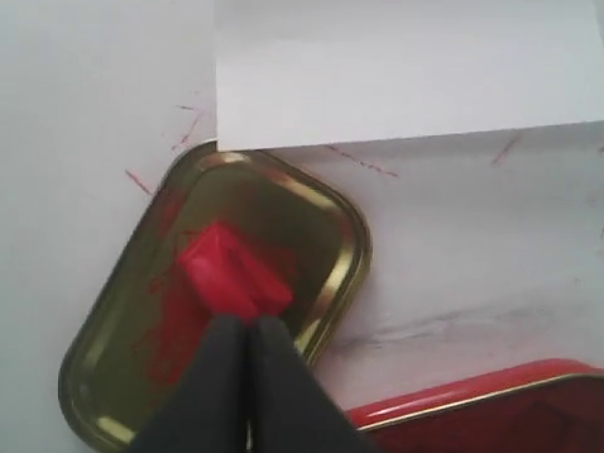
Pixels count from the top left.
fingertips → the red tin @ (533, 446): 161mm
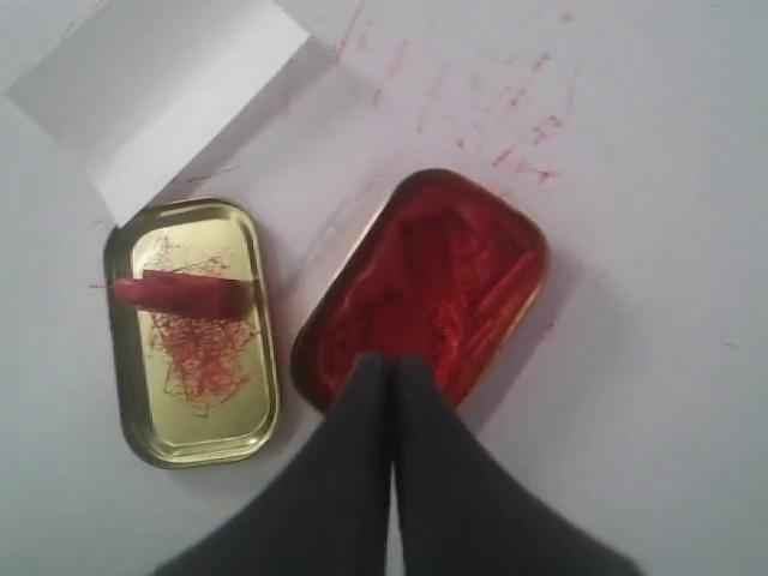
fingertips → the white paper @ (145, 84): 288mm
